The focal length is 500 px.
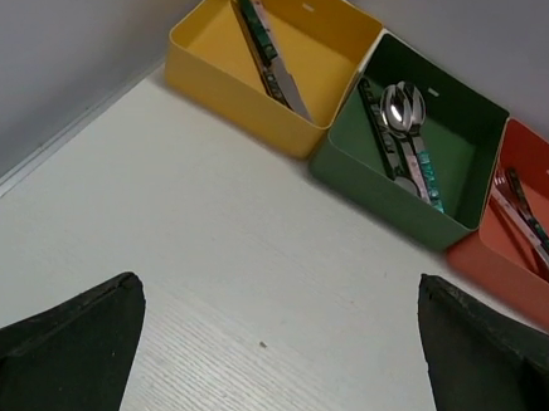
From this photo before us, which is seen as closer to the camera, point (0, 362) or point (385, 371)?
point (0, 362)

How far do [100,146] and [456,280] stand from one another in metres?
0.391

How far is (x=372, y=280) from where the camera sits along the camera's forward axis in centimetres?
49.2

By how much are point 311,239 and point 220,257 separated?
96 mm

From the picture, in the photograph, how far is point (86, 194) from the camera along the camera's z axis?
446 millimetres

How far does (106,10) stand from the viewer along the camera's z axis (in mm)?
469

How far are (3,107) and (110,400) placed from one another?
0.367m

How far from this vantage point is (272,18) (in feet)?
2.102

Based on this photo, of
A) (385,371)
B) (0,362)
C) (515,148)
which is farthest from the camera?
(515,148)

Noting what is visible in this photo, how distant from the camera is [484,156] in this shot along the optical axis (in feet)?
1.944

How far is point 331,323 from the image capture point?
1.491 feet

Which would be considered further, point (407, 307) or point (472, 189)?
point (472, 189)

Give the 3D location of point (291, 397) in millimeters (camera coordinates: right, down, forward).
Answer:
(15, 163, 409)

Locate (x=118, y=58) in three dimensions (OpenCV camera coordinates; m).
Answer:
(-0.165, -0.156, 0.539)

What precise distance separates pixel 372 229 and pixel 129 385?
28.5 cm

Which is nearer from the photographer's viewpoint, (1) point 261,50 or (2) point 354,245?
(2) point 354,245

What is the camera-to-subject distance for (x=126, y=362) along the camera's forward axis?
13.6cm

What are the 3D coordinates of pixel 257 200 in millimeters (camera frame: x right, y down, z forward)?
(-16, -5, 498)

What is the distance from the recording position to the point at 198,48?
1.877 feet

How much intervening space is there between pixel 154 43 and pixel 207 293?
0.316m

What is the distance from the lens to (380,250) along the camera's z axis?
514 millimetres

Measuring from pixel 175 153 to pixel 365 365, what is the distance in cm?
27.3

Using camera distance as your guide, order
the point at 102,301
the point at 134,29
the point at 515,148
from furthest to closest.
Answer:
1. the point at 515,148
2. the point at 134,29
3. the point at 102,301
